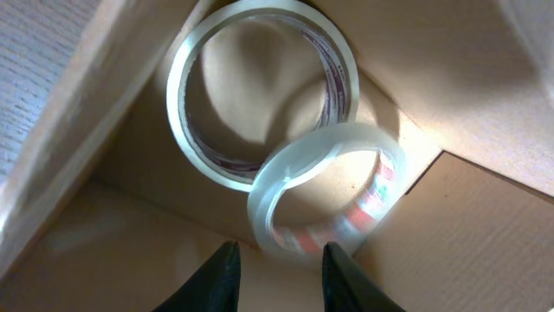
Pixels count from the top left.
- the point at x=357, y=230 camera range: 0.204 meters
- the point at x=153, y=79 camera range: 0.136 meters
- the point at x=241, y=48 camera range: 0.141 meters
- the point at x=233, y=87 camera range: 0.148 meters
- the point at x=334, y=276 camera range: 0.075 meters
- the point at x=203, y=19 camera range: 0.130 meters
